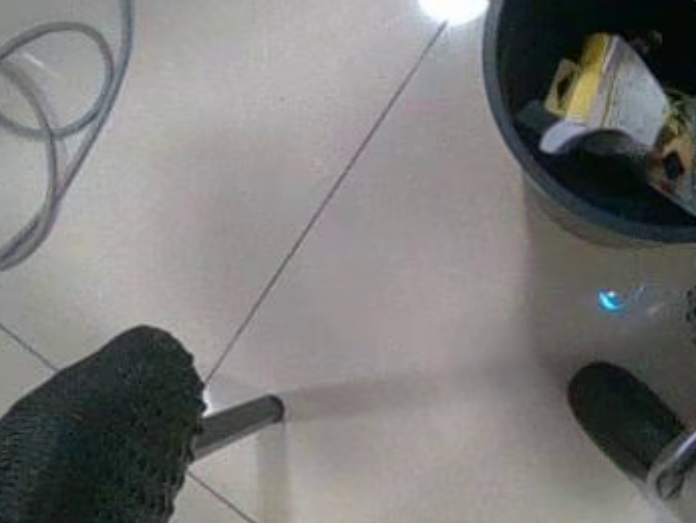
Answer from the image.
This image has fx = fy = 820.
Tell me if the surface at (465, 200) is nearer to the camera than 2000 mm. Return a boolean.
true
Is it the case that the surface at (437, 481) is closer to the camera than the surface at (3, 17)? Return a boolean.
true
So how far away from us is the surface at (169, 268) in this picture?
approx. 775 mm
Could you estimate how far the surface at (262, 41) is from the camera?
approx. 781 mm
Tell me how far into the scene the surface at (23, 47) sits, measured from the camera.
approx. 837 mm
